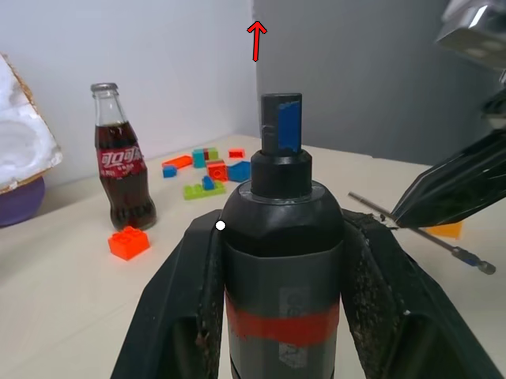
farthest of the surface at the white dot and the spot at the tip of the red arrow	spot at the tip of the red arrow
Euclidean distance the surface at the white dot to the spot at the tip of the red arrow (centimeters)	88.7
